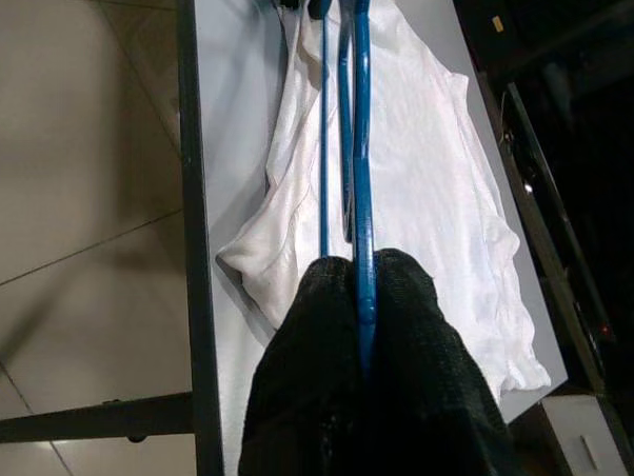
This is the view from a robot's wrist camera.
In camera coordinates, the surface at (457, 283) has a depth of 43.0 cm.
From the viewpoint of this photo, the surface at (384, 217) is 34.8 cm away.
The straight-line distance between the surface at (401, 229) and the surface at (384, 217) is 2.9 cm.
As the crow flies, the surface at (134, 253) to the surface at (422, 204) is 70.4 cm.
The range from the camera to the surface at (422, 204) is 42.4 cm.
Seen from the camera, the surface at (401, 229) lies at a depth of 36.8 cm.
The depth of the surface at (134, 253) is 91.4 cm.
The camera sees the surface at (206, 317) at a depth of 20.8 cm.
